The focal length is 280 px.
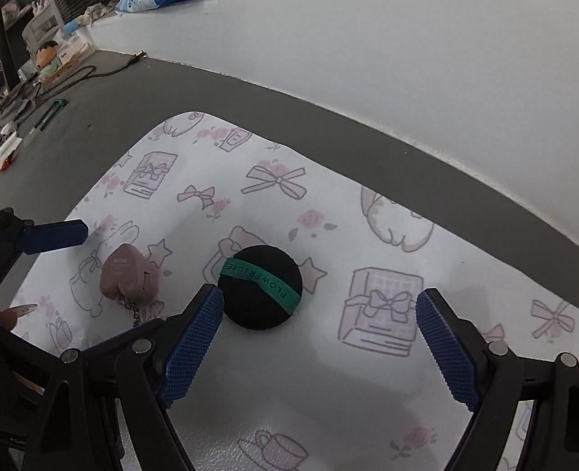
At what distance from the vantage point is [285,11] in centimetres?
14.4

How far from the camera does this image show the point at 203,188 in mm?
175

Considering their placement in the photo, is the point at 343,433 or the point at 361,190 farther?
the point at 361,190

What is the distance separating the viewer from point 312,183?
0.165 meters

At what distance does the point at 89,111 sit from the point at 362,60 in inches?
13.73

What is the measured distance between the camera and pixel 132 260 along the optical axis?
0.133m

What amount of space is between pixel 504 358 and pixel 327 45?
0.622 ft

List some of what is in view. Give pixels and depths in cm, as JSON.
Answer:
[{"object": "black puff", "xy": [260, 287], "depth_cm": 12.5}]

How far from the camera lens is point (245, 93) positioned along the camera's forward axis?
22.3 cm

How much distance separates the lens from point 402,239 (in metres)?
0.140

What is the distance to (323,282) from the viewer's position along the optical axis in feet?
0.446

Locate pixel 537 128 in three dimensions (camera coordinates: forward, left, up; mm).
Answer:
(95, -129, 54)

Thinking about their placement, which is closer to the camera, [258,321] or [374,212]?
[258,321]

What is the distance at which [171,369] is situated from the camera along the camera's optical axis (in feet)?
0.230

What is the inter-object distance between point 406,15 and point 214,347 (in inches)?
7.67

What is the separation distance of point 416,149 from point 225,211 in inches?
5.14

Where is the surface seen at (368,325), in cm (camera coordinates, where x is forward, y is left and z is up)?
(12.3, -3.6, -4.3)

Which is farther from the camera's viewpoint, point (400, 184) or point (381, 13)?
point (400, 184)
